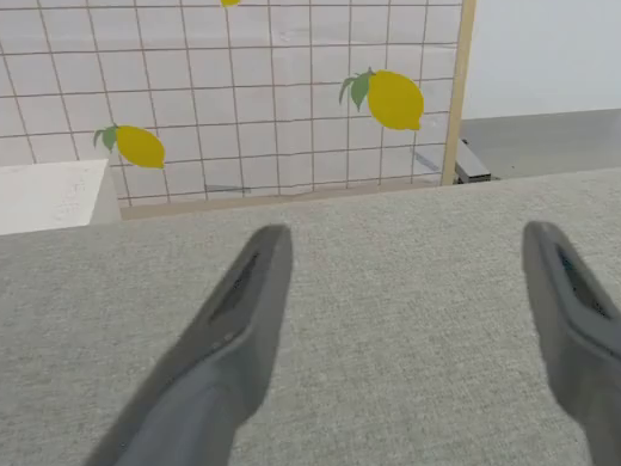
Input: Need the closer of the surface at (461, 384) and the surface at (367, 54) to the camera.
Output: the surface at (461, 384)
Input: How much farther off is the surface at (280, 63) than the surface at (412, 237)?
Output: 16.8 inches
Input: the camera and the surface at (256, 34) less than 10 inches apart?
Output: no
Input: How far off is the surface at (511, 148) from whoever took this picture?
Output: 40.2 inches
Input: Depth to the surface at (582, 29), please.
Output: 35.1 inches
Input: what's the real distance the surface at (280, 63) to the surface at (367, 54)
Output: 4.1 inches
